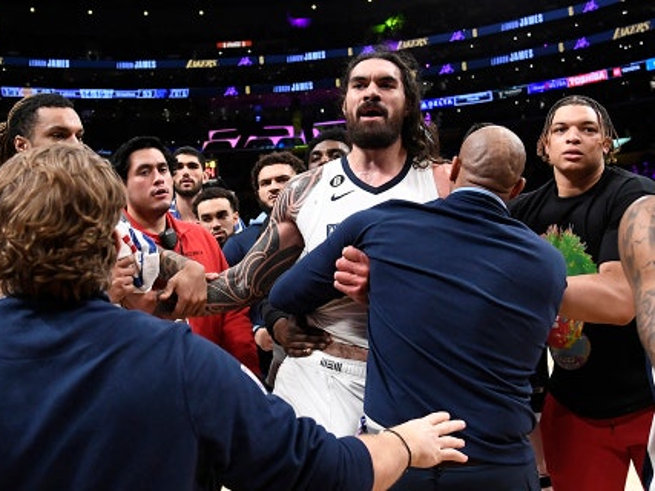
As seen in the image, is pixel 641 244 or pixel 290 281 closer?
pixel 641 244

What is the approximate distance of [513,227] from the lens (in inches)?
89.9

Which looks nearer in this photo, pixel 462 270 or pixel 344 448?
pixel 344 448

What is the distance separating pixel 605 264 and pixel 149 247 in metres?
1.79

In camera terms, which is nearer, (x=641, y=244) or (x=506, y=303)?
(x=641, y=244)

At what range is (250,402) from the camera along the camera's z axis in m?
1.43

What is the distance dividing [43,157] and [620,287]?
210 cm

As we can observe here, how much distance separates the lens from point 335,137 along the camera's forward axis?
5203mm

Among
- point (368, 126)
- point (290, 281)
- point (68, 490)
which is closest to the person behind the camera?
point (68, 490)

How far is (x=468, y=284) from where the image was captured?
2.15 m

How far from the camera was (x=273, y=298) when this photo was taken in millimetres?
2690

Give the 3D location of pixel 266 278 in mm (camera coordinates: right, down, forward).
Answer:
(-266, 143, 3196)

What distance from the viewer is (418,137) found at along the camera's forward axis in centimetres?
326

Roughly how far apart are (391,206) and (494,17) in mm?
26825

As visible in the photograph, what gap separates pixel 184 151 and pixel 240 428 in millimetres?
5302

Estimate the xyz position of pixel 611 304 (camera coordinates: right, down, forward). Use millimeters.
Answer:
(1039, 216, 2713)

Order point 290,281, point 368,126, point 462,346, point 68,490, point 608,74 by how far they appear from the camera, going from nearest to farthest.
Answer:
point 68,490, point 462,346, point 290,281, point 368,126, point 608,74

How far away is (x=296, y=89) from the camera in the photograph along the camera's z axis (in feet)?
93.3

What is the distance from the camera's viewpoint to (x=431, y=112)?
26535 mm

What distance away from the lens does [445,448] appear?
5.73 feet

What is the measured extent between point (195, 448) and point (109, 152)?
26.7 m

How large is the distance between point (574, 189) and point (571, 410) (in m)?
0.98

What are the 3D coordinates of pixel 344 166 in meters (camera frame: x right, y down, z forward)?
(0.07, -0.34, 3.23)
